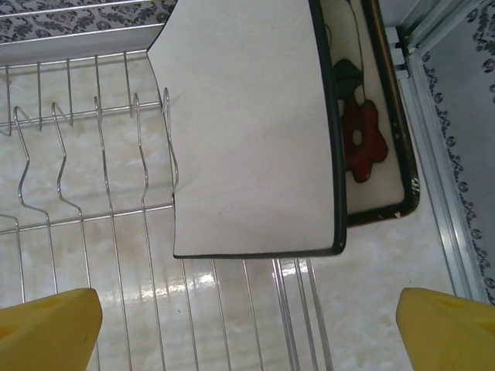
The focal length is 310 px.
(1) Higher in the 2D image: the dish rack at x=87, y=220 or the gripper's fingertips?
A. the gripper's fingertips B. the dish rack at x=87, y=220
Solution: B.
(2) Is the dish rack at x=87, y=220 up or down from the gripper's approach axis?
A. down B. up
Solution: A.
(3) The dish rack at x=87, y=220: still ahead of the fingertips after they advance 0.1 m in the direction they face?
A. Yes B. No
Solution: A.
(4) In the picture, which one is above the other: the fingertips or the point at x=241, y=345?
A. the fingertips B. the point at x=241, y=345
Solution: A.
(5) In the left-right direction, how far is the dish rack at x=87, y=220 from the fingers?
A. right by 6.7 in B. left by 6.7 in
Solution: B.
